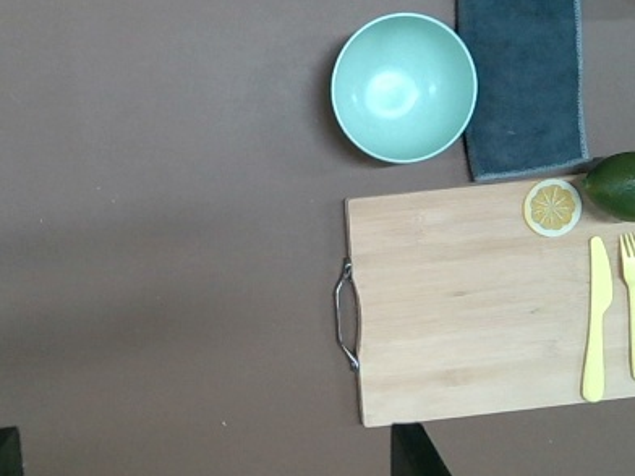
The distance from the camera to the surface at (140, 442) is 636 millimetres.
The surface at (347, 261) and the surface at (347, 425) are 173 millimetres apart.
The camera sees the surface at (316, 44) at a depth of 599 millimetres.
